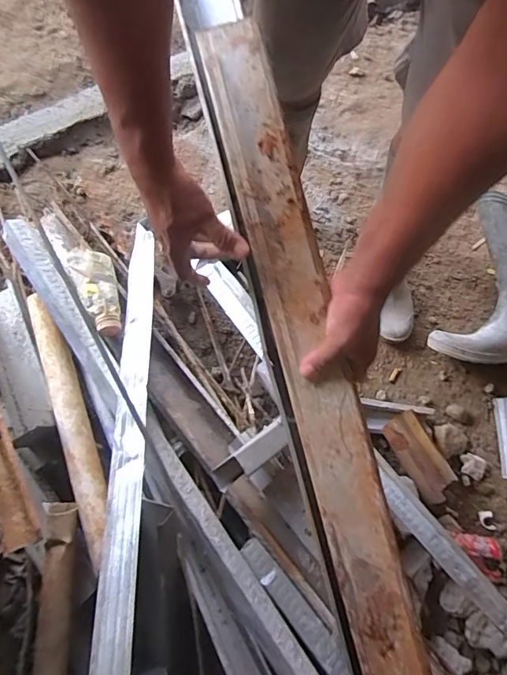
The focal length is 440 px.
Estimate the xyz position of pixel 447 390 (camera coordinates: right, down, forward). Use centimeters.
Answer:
(40.3, 10.5, 94.1)

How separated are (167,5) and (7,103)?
1008 mm

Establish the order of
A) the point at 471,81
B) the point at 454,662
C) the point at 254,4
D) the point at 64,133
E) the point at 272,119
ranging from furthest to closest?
the point at 64,133 > the point at 454,662 > the point at 254,4 > the point at 272,119 > the point at 471,81

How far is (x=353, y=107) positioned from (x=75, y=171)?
28.96 inches

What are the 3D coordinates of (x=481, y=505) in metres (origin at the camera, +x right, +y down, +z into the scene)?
(0.435, 0.315, 0.888)

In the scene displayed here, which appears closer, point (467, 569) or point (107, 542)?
point (107, 542)

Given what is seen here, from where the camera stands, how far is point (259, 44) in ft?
1.513

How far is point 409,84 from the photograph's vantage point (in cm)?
58.2

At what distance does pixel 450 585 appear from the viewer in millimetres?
836

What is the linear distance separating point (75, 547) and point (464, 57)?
780 mm

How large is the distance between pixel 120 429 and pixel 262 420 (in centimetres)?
32.5

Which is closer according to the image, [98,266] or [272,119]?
[272,119]

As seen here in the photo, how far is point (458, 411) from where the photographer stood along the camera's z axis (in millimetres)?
912

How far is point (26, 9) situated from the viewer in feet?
3.919

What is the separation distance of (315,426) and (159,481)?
249 mm

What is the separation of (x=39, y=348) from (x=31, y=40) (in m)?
1.010

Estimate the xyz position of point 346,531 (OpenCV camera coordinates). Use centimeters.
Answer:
(10.3, 21.1, 51.5)

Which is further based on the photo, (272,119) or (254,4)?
(254,4)

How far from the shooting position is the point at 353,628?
0.536m

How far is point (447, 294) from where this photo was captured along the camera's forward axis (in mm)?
1004

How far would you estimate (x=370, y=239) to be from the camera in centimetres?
43.5

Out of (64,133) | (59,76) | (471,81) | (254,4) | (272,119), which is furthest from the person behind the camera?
(59,76)

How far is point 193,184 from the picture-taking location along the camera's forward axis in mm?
419
